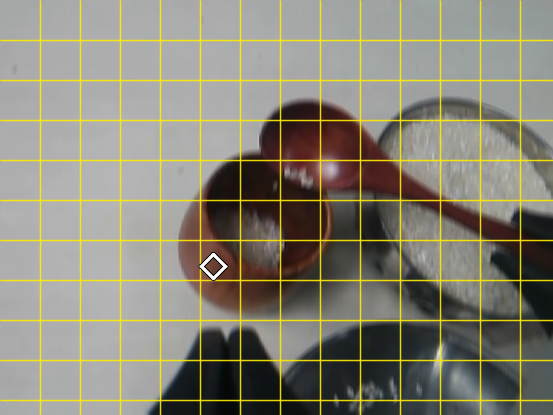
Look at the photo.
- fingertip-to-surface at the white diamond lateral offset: 0.5 cm to the left
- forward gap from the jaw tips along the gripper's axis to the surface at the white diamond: 12.4 cm
